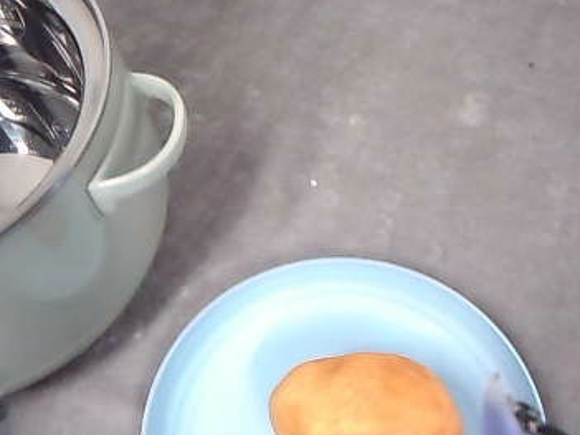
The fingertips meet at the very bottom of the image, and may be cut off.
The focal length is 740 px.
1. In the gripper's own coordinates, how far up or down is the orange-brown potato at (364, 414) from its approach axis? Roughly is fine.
11 centimeters down.
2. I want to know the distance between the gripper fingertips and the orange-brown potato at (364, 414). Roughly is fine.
Around 21 centimeters.
